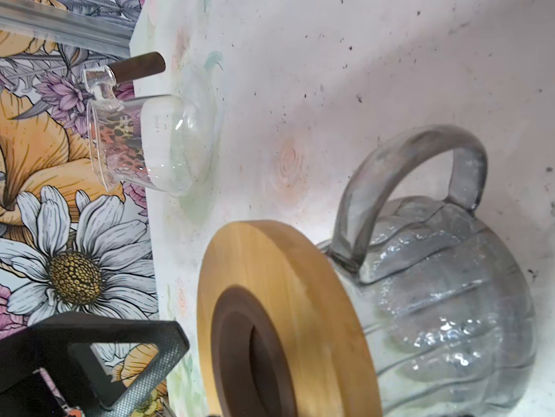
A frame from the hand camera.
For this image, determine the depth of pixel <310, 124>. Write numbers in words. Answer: ten inches
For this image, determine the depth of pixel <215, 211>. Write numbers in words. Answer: seventeen inches
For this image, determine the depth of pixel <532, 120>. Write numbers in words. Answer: five inches
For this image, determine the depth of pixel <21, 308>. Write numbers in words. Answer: twenty-seven inches
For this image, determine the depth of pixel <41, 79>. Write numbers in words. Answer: twenty-nine inches
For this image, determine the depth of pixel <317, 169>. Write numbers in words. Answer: ten inches
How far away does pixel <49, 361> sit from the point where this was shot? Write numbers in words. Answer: seven inches
